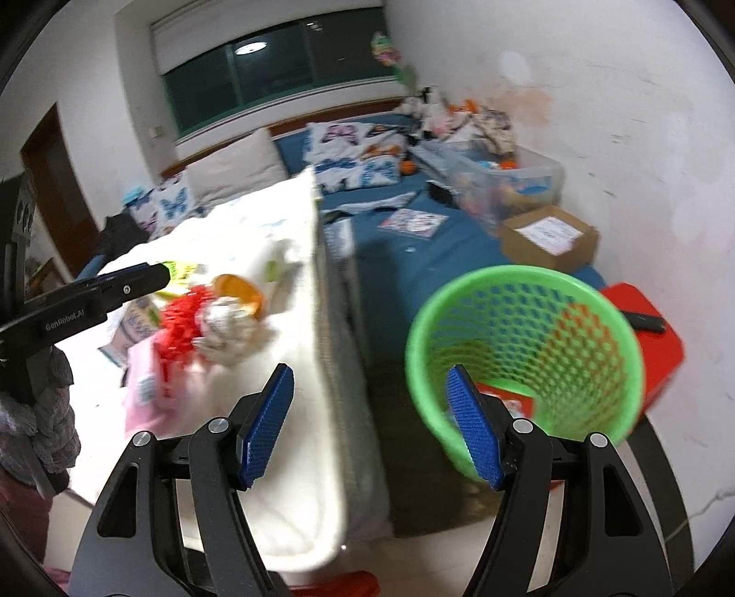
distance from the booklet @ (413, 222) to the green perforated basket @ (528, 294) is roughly 0.729 m
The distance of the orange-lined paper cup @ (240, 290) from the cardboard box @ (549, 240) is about 0.811 m.
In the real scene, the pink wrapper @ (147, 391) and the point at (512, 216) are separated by 0.958 m, point to point.
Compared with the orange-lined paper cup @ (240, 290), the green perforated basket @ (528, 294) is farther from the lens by 0.047 m.
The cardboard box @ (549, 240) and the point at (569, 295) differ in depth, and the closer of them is the point at (569, 295).
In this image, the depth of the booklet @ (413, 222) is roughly 1.020 m.
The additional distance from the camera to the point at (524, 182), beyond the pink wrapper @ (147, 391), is 0.524 m.
